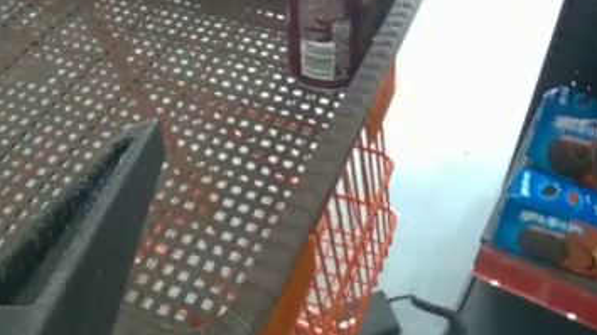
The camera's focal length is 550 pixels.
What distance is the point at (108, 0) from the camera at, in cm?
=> 51.4 cm
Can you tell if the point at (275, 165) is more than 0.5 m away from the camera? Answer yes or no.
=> no
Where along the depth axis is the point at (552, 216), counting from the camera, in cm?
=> 58.1 cm
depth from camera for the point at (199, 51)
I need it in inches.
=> 18.1 in
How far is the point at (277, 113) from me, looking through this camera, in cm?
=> 41.0 cm
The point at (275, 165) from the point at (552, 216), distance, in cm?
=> 35.8 cm
